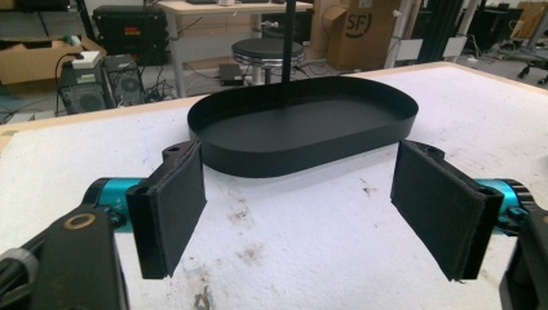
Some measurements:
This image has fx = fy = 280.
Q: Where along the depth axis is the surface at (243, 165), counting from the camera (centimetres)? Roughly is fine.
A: 26 cm.
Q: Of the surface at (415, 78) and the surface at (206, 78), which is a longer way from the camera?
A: The surface at (206, 78).
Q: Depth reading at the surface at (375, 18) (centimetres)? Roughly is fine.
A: 233 cm.
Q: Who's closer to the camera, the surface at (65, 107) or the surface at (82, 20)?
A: The surface at (65, 107).
